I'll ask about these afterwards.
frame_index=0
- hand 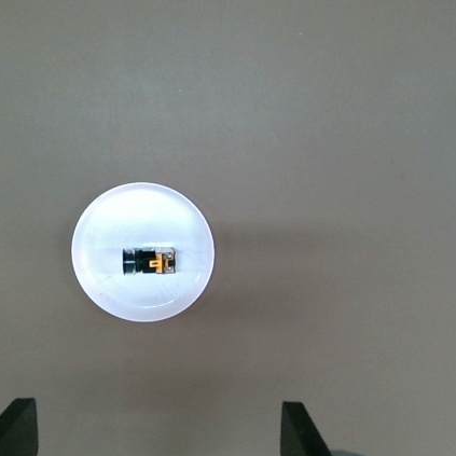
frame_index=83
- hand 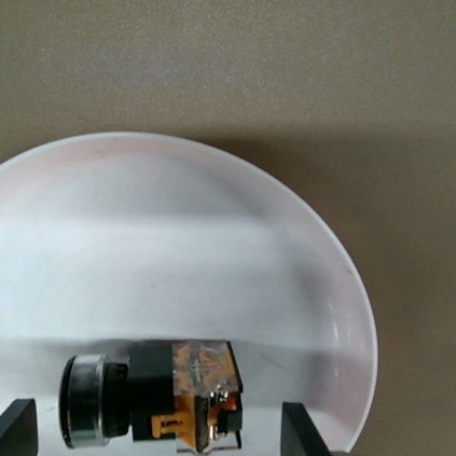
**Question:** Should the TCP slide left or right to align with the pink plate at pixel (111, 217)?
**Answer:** left

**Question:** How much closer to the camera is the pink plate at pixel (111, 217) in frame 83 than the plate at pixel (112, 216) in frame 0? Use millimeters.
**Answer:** 385 mm

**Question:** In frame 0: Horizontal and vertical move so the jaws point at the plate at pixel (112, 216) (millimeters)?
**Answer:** left by 87 mm, up by 73 mm

